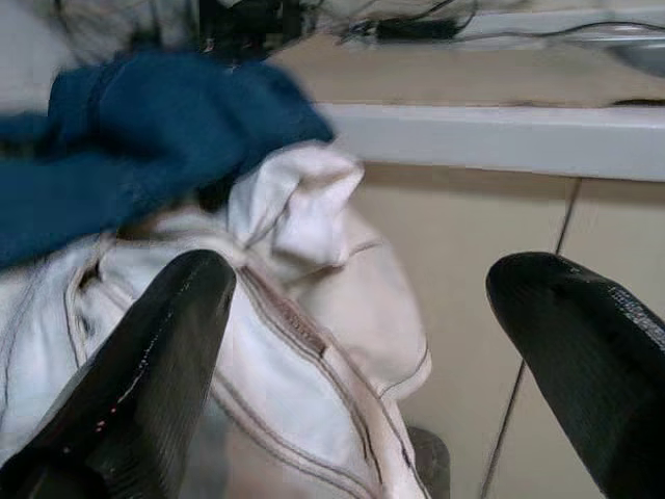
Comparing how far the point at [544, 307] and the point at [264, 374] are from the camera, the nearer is the point at [544, 307].
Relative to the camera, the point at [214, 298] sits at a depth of four inches.
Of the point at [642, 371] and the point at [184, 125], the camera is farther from the point at [184, 125].
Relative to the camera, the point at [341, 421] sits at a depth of seven inches.
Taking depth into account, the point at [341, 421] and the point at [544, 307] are four inches apart.
